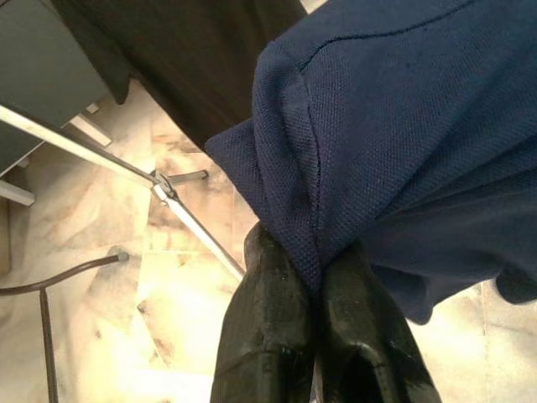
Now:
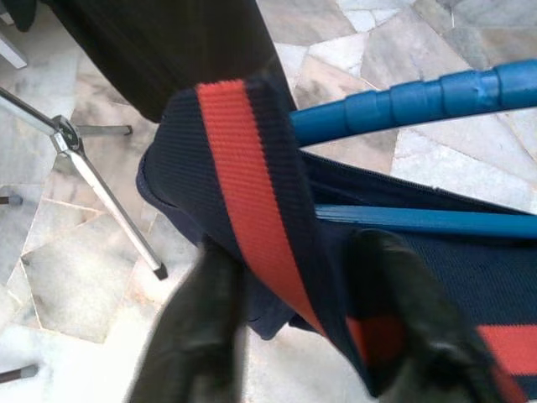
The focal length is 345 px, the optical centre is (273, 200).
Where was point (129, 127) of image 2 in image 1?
[205, 171]
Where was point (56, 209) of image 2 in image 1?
[157, 258]
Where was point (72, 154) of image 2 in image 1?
[170, 202]
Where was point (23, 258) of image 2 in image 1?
[138, 307]
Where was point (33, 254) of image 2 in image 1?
[146, 302]
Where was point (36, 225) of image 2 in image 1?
[143, 275]
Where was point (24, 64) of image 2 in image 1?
[110, 140]
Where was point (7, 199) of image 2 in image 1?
[116, 257]
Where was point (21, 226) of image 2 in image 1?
[131, 278]
